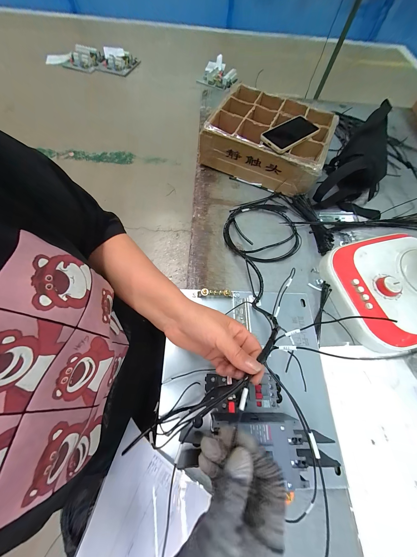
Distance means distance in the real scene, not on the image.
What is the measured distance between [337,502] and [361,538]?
52 mm

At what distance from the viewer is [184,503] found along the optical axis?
27.3cm

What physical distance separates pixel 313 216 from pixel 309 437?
0.493m

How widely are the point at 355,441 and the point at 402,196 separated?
71.0cm

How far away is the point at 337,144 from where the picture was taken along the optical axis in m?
0.712

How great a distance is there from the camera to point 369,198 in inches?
21.82

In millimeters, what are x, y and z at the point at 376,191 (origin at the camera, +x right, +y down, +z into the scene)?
(497, -257, 568)

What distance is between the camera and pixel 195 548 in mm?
138

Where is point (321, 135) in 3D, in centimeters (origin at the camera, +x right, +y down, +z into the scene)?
(32.5, -41.1, 54.9)

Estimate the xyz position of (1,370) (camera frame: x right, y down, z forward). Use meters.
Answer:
(-0.147, 0.066, 0.136)

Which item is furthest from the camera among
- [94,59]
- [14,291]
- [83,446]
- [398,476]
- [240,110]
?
[94,59]

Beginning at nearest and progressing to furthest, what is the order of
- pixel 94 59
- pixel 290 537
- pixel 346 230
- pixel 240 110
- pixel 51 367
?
1. pixel 51 367
2. pixel 290 537
3. pixel 346 230
4. pixel 240 110
5. pixel 94 59

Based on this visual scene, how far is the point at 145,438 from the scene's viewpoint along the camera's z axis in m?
0.312

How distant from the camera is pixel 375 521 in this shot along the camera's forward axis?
0.293 metres

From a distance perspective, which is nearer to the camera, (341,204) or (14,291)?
(14,291)

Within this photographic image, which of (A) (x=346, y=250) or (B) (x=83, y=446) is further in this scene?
(A) (x=346, y=250)

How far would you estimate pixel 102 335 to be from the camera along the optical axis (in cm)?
20.3

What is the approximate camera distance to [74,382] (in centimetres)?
18.6

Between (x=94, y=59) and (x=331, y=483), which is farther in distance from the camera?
(x=94, y=59)

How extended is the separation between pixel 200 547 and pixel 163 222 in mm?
1259

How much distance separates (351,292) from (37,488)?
53.7 centimetres

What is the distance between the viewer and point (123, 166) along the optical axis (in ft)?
4.537

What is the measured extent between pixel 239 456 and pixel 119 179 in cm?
167.9
